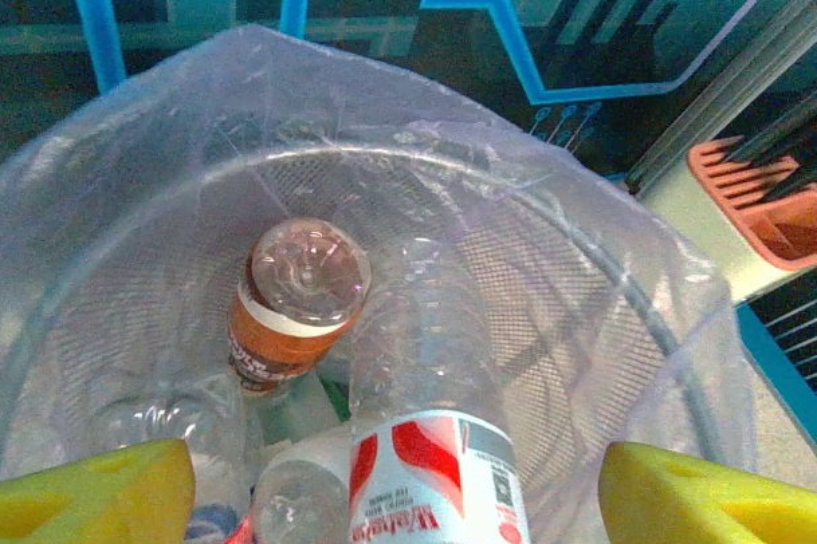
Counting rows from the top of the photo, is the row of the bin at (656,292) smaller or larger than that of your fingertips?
smaller

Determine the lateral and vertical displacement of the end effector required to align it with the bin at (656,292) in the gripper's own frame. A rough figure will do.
right 114 millimeters; down 36 millimeters

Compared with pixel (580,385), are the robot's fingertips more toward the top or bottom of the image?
bottom

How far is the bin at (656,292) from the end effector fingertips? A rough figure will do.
about 179 millimeters

